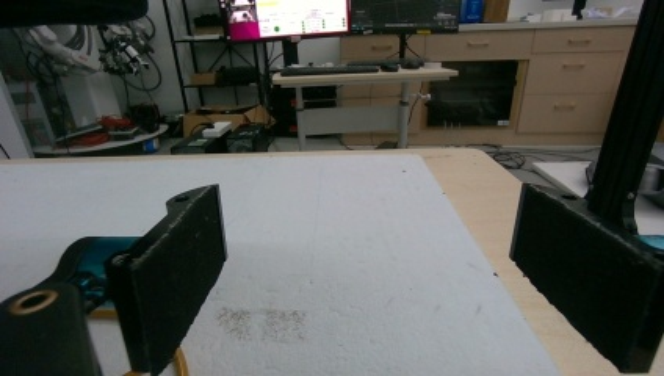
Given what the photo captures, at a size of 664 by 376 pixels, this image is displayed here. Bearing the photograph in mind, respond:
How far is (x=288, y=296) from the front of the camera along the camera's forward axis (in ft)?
0.686

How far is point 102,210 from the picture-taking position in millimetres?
330

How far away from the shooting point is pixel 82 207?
336 mm

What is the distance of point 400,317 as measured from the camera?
0.191 metres

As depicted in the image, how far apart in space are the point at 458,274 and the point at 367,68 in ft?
4.898

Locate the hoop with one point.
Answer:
(182, 365)

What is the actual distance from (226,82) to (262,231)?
9.860 ft

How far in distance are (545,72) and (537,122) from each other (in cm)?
36.3

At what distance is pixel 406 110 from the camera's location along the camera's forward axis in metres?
1.924

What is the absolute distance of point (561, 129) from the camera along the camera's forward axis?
257.0 cm

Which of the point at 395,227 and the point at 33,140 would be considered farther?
the point at 33,140

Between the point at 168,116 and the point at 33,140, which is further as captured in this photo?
the point at 168,116

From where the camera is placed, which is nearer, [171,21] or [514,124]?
[514,124]

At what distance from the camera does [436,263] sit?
0.767 ft

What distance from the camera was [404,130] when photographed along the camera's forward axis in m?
1.994

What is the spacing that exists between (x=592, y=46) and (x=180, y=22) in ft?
10.939

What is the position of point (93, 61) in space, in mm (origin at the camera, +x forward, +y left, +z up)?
(2518, 1779, 936)

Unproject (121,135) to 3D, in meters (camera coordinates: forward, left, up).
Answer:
(2.700, 1.678, 0.414)
